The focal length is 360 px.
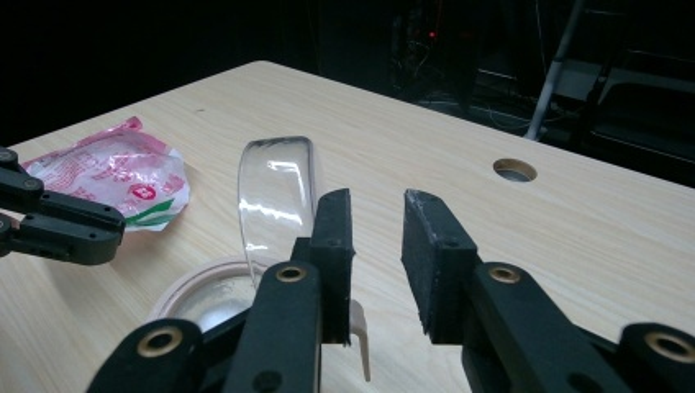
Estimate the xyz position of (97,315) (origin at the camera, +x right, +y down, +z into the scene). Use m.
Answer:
(-0.195, 0.093, 0.276)

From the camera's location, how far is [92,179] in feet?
1.065

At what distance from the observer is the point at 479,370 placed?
7.0 centimetres

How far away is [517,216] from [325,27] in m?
1.435

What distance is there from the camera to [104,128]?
20.06 inches

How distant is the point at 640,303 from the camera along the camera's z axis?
281mm

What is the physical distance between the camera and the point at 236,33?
4.793 ft

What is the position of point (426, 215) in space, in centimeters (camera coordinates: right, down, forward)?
(2.0, 0.5, 8.9)

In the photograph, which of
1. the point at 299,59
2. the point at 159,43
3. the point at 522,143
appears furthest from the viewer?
the point at 299,59

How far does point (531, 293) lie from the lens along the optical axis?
0.064m

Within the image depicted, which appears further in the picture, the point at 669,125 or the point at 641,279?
the point at 669,125

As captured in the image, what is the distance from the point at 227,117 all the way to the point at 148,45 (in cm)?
87.2

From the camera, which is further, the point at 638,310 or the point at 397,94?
the point at 397,94

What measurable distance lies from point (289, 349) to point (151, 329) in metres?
0.024

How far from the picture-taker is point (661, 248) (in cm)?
32.8

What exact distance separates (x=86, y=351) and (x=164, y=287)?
6.5 cm

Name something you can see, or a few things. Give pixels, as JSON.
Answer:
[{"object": "lid", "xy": [272, 197]}]

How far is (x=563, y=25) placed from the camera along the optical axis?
1.480 metres
